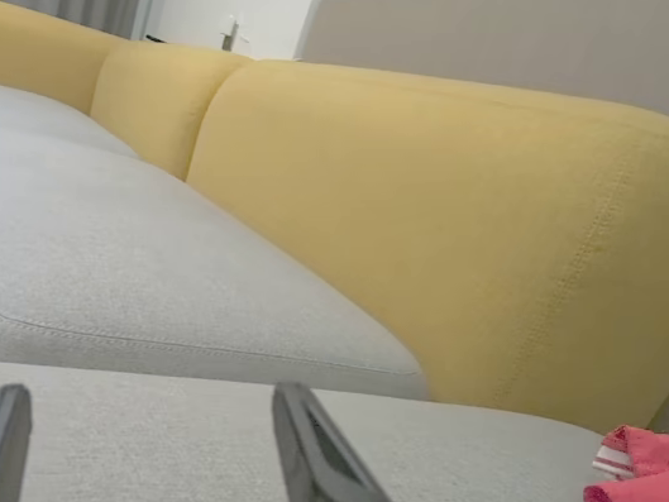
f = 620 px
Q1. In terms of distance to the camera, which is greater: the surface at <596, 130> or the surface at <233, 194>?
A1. The farther one is the surface at <233, 194>.

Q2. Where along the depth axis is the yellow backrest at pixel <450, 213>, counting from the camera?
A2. Estimated at 87.8 centimeters.

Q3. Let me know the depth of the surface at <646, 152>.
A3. Around 76.6 centimeters.

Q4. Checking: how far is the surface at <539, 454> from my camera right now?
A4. I'd say 50.8 centimeters.

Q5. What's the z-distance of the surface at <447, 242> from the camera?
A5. About 87.0 centimeters from the camera.

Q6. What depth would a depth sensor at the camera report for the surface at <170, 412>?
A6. Approximately 33.5 centimeters.

